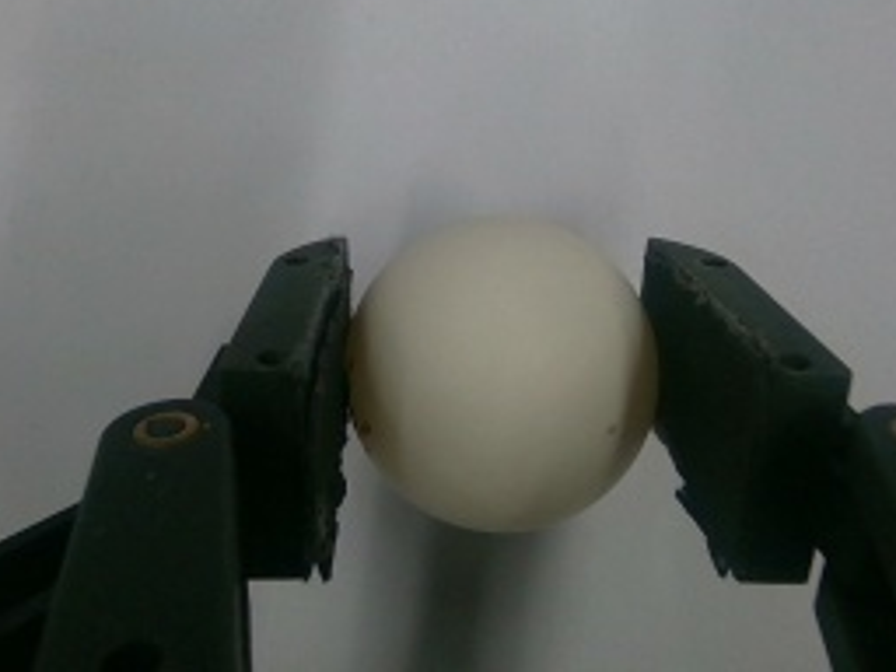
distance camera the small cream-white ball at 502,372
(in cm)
7.5 centimetres

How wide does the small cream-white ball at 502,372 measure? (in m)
0.034 metres

